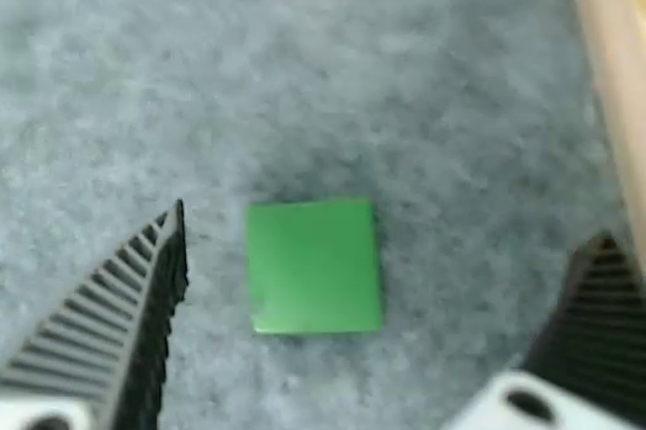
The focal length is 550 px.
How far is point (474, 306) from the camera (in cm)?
14.9
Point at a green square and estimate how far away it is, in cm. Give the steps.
Location: (313, 264)
Endpoints: (246, 268), (381, 263)
Span in pixels = sqrt((381 - 246)**2 + (268 - 263)**2) = 135 px
Real span ~ 3.6 cm
Distance from the camera = focal length * real span / span in pixels = 550 * 3.6 / 135 = 14.7 cm
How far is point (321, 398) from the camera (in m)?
0.15
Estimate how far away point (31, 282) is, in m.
0.17
